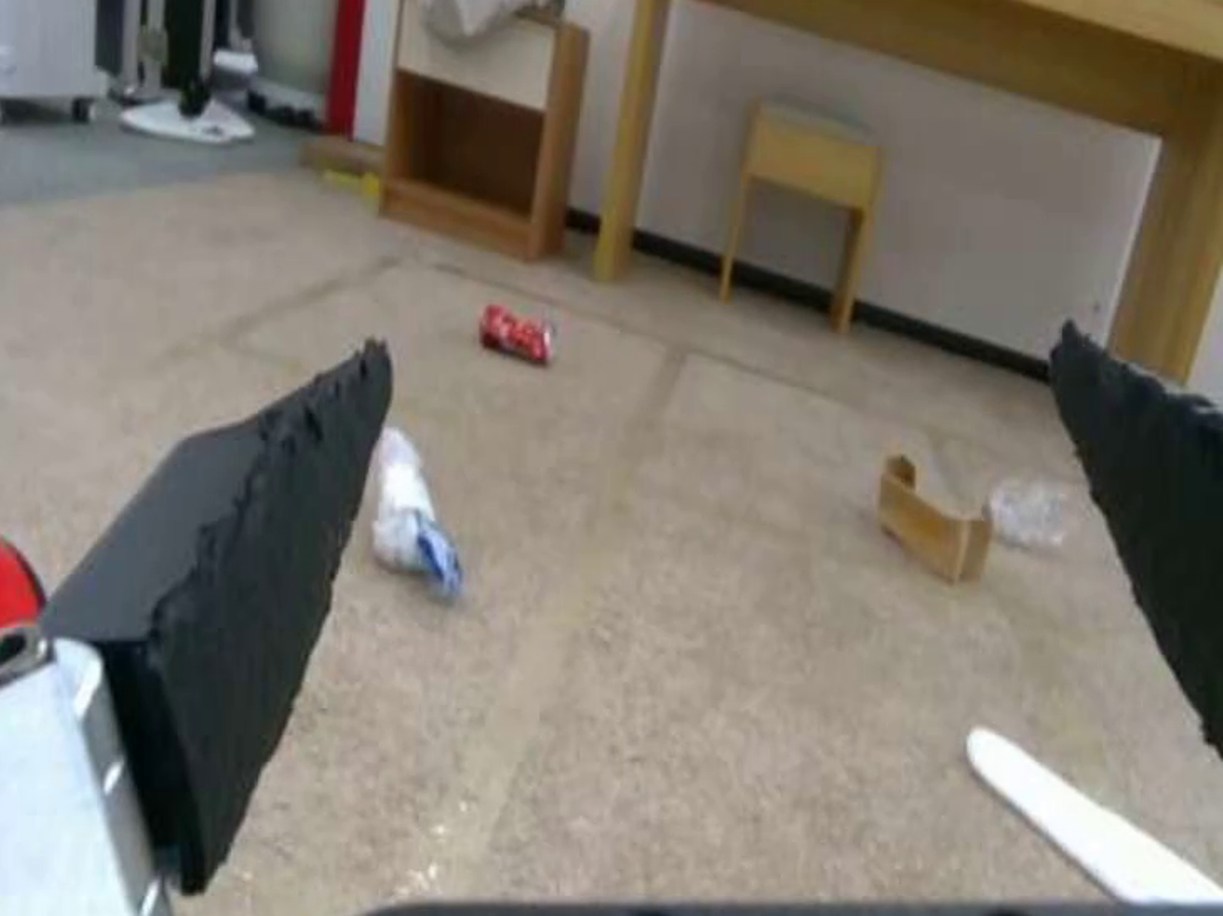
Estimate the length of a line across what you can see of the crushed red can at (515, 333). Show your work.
Real size ≈ 12.5 cm
Opposite edges: (481, 322), (553, 346)
Apparent size = √((553 − 481)² + (346 − 322)²) = 76 px
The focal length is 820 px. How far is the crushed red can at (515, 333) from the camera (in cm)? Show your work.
Depth = focal length × real size / apparent size = 820 × 12.5 / 76 = 134.9 cm
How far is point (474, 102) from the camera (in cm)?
213.4
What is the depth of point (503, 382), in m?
1.296
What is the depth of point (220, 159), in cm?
206.6
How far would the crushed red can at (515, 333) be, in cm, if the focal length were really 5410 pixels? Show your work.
Depth = focal length × real size / apparent size = 5410 × 12.5 / 76 = 889.8 cm
